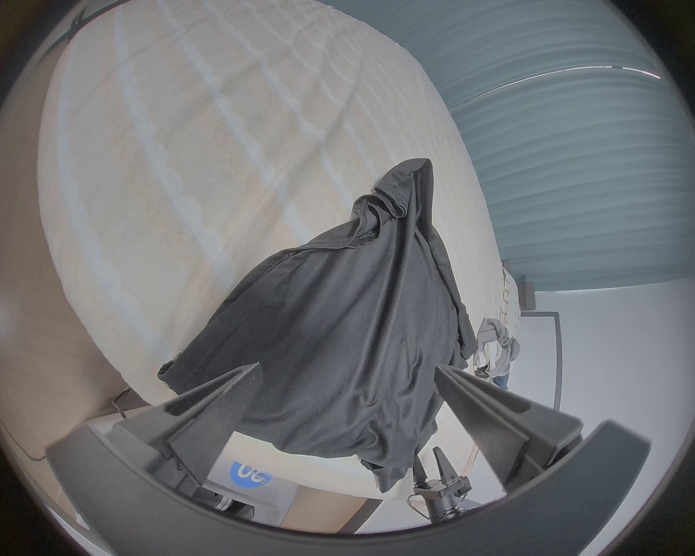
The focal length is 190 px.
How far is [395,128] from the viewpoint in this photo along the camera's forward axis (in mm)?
298

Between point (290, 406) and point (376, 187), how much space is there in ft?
0.847

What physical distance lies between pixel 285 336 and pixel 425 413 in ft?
1.054

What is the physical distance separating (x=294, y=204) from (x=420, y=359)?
0.282m

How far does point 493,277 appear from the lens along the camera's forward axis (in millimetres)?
841

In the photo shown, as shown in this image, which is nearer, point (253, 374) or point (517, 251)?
point (253, 374)

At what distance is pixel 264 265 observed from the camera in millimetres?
141

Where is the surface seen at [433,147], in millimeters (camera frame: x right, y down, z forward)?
(234, -354, 420)

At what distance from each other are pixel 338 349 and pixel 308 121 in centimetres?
25.1

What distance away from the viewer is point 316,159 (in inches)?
7.07

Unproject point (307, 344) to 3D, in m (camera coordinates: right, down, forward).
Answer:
(-0.035, 0.058, 0.158)

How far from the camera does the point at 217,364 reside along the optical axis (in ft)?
0.357

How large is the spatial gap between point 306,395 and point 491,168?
167.8 centimetres

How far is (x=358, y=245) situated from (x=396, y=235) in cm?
7.8

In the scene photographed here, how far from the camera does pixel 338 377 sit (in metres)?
0.177

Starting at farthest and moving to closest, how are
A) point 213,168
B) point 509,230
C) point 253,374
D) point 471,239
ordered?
point 509,230 → point 471,239 → point 213,168 → point 253,374

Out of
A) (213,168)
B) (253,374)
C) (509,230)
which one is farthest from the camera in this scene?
(509,230)

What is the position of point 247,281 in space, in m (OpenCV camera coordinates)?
(-0.075, 0.003, 0.132)

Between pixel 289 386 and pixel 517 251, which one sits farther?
pixel 517 251

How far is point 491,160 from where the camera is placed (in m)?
1.005

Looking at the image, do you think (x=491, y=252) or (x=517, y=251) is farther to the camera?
(x=517, y=251)

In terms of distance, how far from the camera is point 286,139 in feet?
0.519

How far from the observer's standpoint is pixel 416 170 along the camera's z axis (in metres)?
0.231
